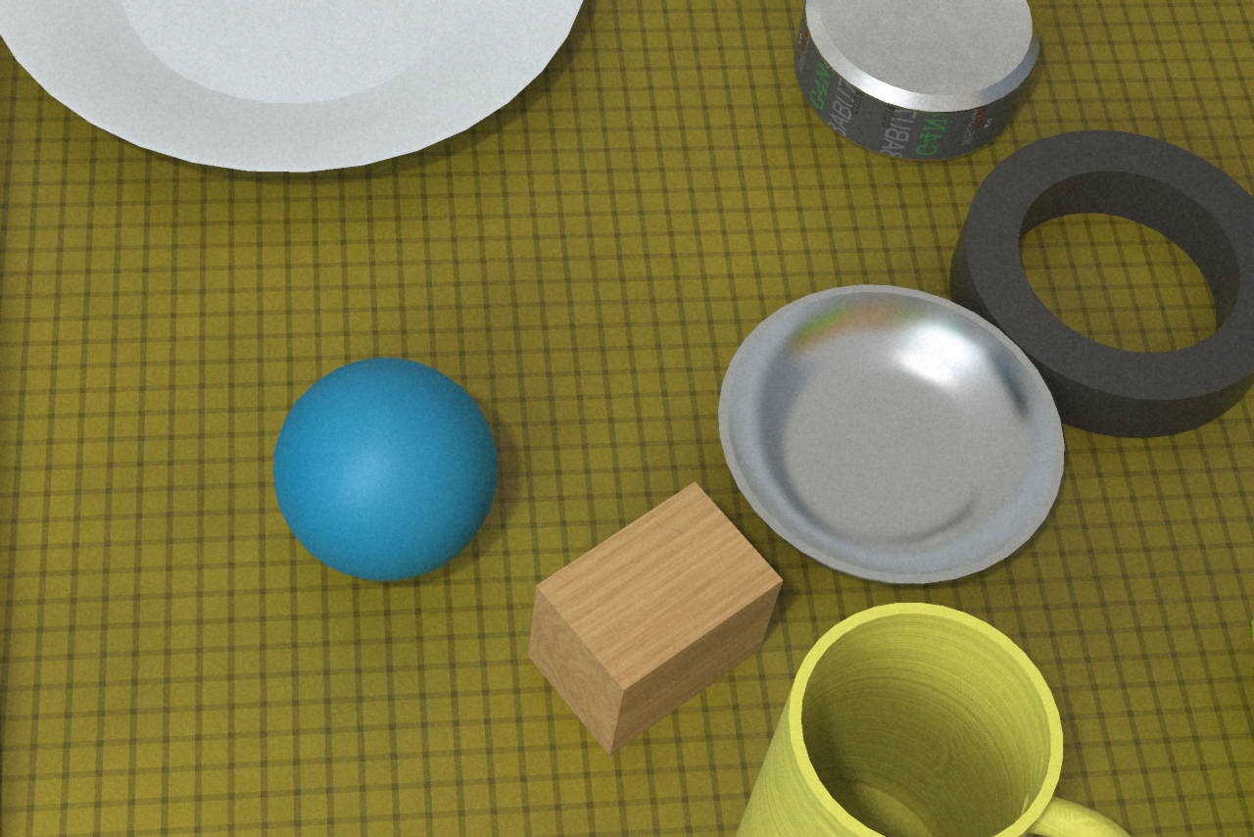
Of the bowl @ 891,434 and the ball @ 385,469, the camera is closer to the ball.
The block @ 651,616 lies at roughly 585 mm from the camera.
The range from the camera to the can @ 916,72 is 718 mm.
